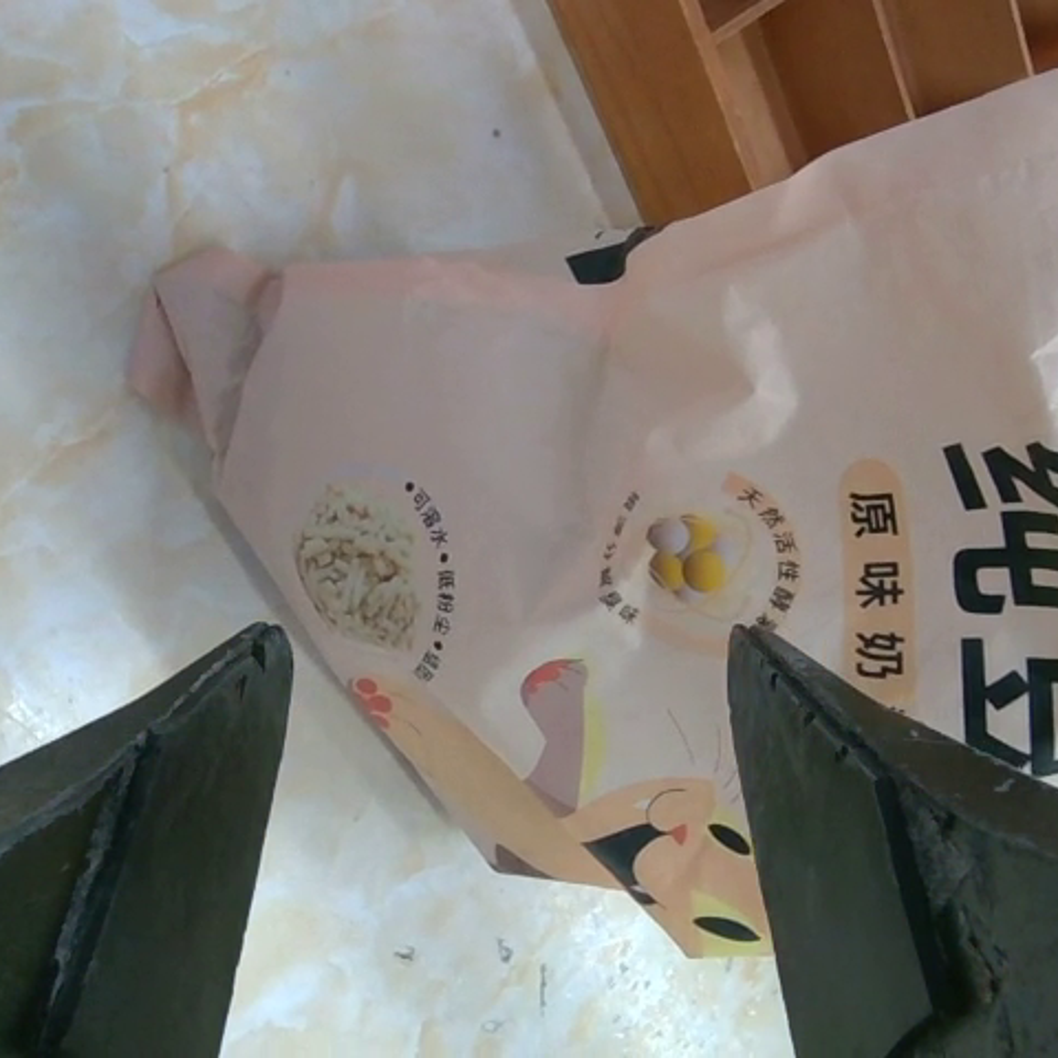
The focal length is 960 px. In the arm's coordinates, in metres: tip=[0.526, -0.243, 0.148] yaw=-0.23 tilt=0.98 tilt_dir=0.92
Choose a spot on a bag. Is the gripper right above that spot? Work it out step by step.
Bag: pixel (968, 417)
Going straight down, the gripper lands at: (334, 612)
Gap right in the picture: about 0.066 m
Gap up in the picture: about 0.038 m
Picture right, in the arm's axes = (cos(yaw), sin(yaw)) = (cos(-0.23), sin(-0.23)) = (0.974, -0.228)
Picture up, in the arm's axes = (-sin(yaw), cos(yaw)) = (0.228, 0.974)
Move = gap right * picture right + gap up * picture up = 0.066 * (0.974, -0.228) + 0.038 * (0.228, 0.974) = (0.073, 0.022) m
Goal = tip + move = (0.526, -0.243) + (0.073, 0.022) = (0.599, -0.221) m
Distance to move = sqrt(0.073^2 + 0.022^2) = 0.076 m
Lined up (within 0.02 m)? 0.076 >= 0.02, so no
